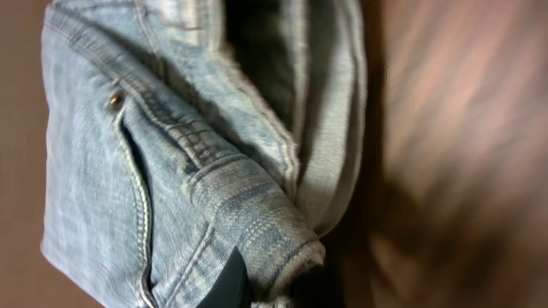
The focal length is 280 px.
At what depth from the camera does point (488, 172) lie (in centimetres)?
7.7

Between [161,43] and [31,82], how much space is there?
6.62 inches

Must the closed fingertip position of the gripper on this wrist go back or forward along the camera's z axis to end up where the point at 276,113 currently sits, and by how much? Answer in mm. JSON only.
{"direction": "forward", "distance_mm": 22}

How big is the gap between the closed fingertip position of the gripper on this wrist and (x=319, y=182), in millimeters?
33

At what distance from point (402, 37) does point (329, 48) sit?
2.6 cm

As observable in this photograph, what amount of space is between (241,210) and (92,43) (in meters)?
0.14

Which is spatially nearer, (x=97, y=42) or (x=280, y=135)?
(x=280, y=135)

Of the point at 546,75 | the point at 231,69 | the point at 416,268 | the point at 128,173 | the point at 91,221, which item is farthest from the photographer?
the point at 91,221

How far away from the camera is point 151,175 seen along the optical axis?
0.448ft

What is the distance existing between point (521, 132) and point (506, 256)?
3.5 cm

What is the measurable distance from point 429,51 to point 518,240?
58 mm

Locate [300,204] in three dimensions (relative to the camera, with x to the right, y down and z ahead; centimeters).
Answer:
(1.2, 2.0, 11.0)

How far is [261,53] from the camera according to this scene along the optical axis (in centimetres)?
12.1

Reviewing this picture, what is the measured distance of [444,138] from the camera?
8.3 cm

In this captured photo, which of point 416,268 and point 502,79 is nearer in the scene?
point 502,79

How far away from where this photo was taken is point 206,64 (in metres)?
0.13

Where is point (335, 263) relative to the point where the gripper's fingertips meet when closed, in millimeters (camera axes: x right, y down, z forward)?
(27, 13, 23)

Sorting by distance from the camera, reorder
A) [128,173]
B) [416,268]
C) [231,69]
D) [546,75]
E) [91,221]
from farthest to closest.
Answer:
[91,221] > [128,173] > [231,69] > [416,268] > [546,75]

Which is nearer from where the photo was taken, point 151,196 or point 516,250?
point 516,250

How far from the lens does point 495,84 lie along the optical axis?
2.87 inches

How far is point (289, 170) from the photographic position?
109mm

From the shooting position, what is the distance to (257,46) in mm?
121

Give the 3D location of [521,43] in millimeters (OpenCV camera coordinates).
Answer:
(62, -27, 68)

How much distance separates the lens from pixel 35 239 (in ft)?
0.93

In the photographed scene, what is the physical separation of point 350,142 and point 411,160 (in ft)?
0.07

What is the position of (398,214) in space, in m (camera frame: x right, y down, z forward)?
(0.045, 0.022, 0.098)

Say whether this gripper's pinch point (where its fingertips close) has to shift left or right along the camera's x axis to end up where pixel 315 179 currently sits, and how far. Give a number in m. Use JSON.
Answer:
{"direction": "right", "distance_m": 0.017}
